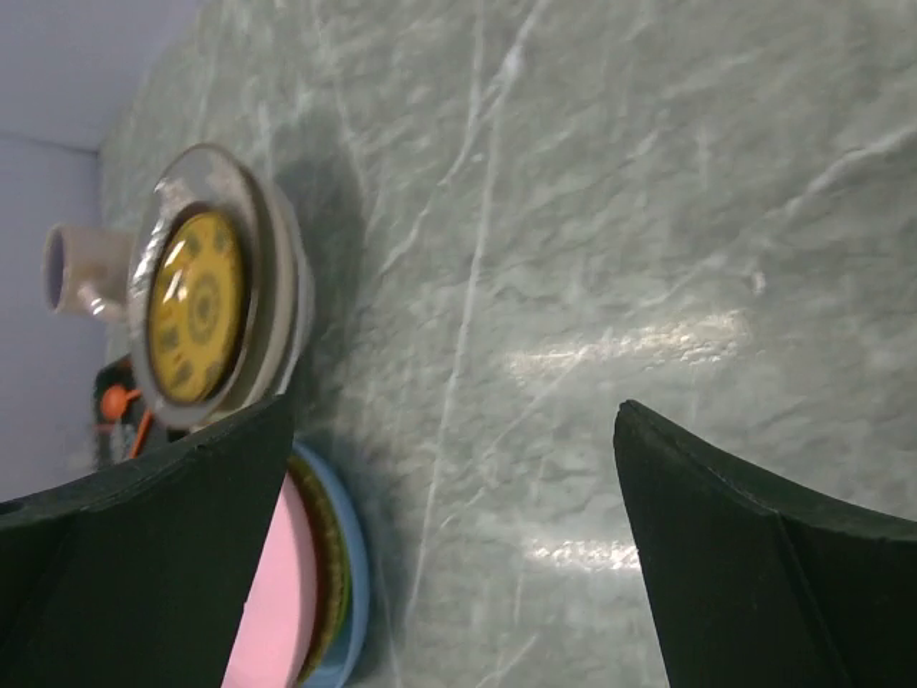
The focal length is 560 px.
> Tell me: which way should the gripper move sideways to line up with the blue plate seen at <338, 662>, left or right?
left
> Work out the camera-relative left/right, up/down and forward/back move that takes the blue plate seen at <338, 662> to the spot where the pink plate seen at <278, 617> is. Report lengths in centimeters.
left: 3.3 centimetres; up: 3.8 centimetres; back: 1.6 centimetres
